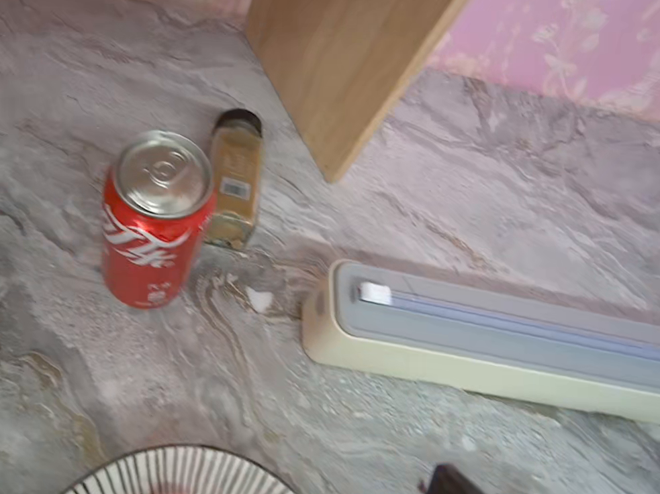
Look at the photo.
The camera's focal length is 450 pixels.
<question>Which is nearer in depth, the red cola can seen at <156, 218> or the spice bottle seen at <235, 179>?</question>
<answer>The red cola can.</answer>
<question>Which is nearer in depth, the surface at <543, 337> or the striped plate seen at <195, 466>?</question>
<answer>The striped plate seen at <195, 466>.</answer>
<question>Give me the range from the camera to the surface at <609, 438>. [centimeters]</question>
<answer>~42.9 cm.</answer>
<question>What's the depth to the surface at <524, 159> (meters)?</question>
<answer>~0.566 m.</answer>
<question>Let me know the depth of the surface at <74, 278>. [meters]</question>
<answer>~0.293 m.</answer>
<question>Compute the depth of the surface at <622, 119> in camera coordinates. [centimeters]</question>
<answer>~68.0 cm.</answer>
